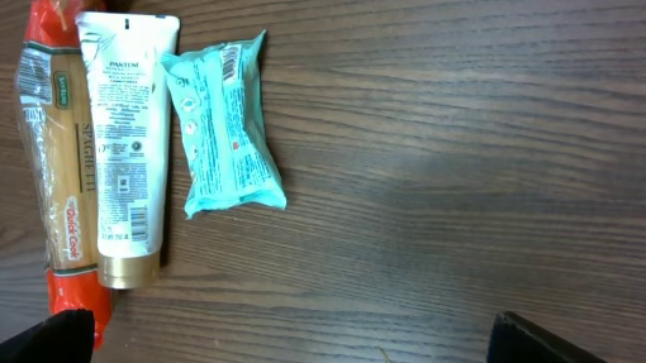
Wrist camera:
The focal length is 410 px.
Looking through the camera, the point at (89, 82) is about twenty-nine centimetres away.
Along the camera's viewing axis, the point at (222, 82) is twenty-nine centimetres out.
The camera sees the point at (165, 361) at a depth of thirty-six centimetres.
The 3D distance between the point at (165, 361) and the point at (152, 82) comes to twenty-four centimetres.
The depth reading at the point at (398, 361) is thirty centimetres.
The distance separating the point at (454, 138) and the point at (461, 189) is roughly three centimetres.
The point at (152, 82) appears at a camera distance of thirty-one centimetres.
